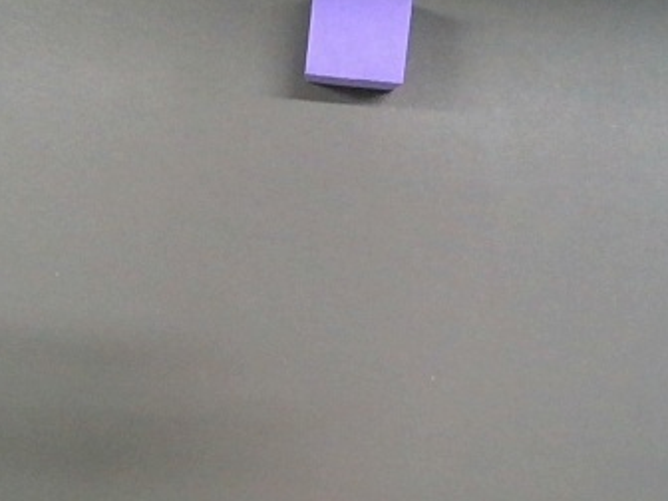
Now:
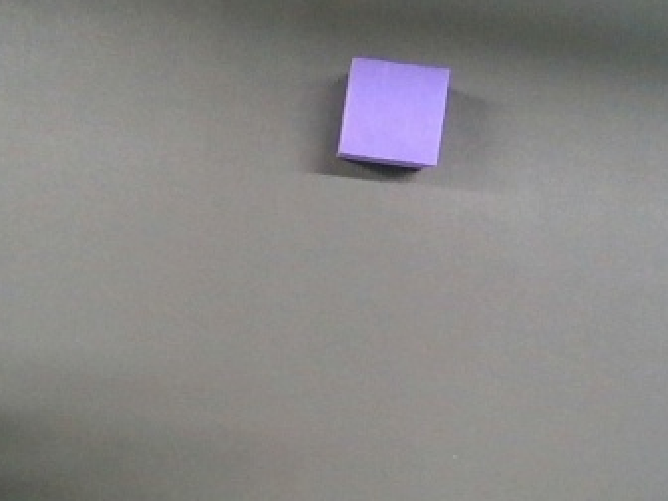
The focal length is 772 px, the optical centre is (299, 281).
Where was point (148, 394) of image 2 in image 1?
[128, 325]
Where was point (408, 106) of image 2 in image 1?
[373, 25]
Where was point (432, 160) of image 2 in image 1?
[398, 80]
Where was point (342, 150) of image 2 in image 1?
[309, 72]
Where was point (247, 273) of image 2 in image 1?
[221, 201]
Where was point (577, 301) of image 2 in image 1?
[551, 219]
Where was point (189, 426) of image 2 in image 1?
[171, 355]
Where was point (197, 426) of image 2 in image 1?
[178, 354]
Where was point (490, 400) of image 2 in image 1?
[466, 321]
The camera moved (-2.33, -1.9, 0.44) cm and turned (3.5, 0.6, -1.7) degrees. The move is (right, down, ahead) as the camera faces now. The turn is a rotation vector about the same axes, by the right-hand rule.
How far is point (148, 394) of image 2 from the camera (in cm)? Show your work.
In image 1: (128, 325)
Lens distortion: small
Without the rotation = (128, 325) rotated by (-3.5, -0.6, 1.7) degrees = (117, 367)
Parallax in x = 117 − 148 = -31 px
Pixels from centre = 117 − 299 = -182 px
Depth = (focal length × move right − pixels from centre × move ahead) ÷ parallax = (772 × (-2.33) − (-182) × 0.44) ÷ (-31) = (-1798.76 − (-80.08)) ÷ (-31) = -1718.68 ÷ (-31) = 55.4 cm
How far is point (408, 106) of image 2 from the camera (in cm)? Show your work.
In image 1: (373, 25)
Lens distortion: small
Without the rotation = (373, 25) rotated by (-3.5, -0.6, 1.7) degrees = (370, 79)
Parallax in x = 370 − 408 = -38 px
Pixels from centre = 370 − 299 = 71 px
Depth = (focal length × move right − pixels from centre × move ahead) ÷ parallax = (772 × (-2.33) − 71 × 0.44) ÷ (-38) = (-1798.76 − 31.24) ÷ (-38) = -1830 ÷ (-38) = 48.2 cm
